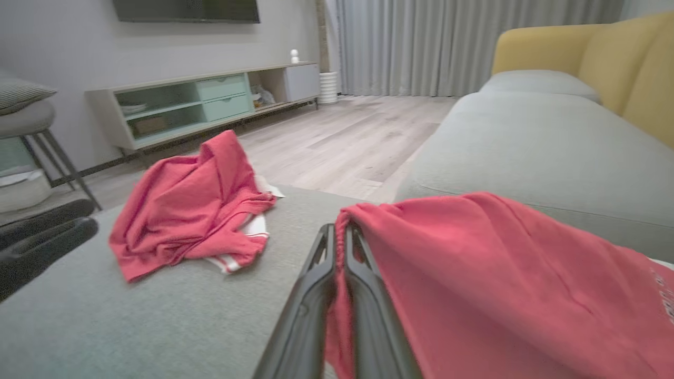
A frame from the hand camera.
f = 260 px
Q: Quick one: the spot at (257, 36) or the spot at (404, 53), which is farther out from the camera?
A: the spot at (404, 53)
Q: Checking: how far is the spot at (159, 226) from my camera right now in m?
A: roughly 0.28 metres
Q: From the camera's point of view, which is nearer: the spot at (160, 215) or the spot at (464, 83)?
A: the spot at (160, 215)
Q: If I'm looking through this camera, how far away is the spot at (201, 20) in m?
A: roughly 1.96 metres
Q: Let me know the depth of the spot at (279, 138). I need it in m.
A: roughly 2.07 metres
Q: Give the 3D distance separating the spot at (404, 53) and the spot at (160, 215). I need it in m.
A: roughly 3.65 metres
